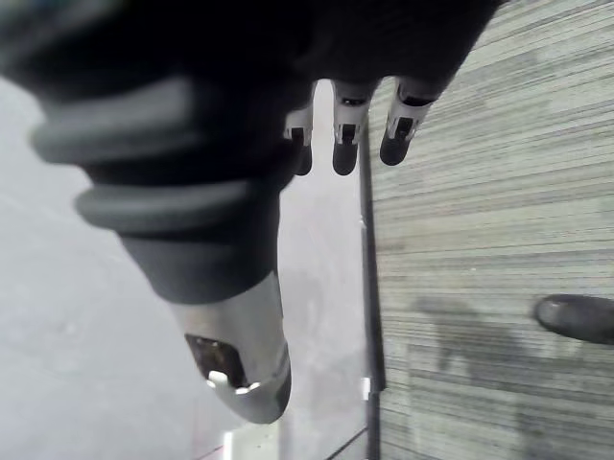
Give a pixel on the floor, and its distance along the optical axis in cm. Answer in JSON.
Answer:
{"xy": [480, 192], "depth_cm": 56.7}

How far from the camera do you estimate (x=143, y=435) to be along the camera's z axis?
24.6 cm

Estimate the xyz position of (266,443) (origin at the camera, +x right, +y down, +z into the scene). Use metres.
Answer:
(-0.041, 0.251, 0.357)

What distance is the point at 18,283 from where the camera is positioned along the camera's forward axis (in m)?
0.193

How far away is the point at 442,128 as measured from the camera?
631 millimetres

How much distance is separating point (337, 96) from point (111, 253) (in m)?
0.220

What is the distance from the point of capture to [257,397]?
0.076 metres

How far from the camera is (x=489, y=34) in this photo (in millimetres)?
603

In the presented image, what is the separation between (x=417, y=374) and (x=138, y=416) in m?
0.516

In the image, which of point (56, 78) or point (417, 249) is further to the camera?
point (417, 249)

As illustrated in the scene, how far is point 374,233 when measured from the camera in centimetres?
68.5

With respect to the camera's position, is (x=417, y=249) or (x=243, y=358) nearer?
(x=243, y=358)

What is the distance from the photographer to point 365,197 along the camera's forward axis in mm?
691

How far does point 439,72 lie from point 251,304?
0.077 meters

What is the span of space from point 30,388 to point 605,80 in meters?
0.854

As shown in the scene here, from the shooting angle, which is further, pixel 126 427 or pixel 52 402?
pixel 126 427

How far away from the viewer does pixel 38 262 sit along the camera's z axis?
0.665ft

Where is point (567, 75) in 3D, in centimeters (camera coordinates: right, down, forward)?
(48.8, -30.2, 51.2)
